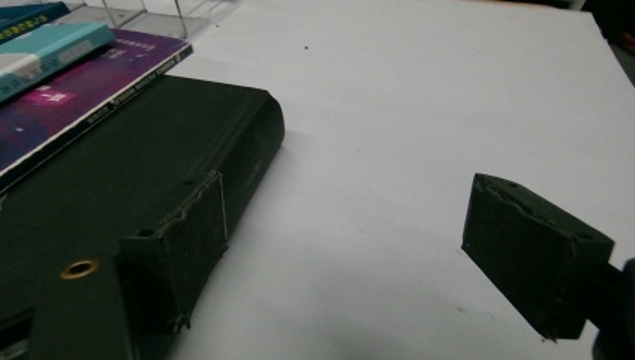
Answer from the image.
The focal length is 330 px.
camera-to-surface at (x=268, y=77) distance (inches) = 10
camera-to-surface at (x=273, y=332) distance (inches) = 5
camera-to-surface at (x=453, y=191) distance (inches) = 7
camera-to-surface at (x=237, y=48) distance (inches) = 12
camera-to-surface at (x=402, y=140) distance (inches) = 8
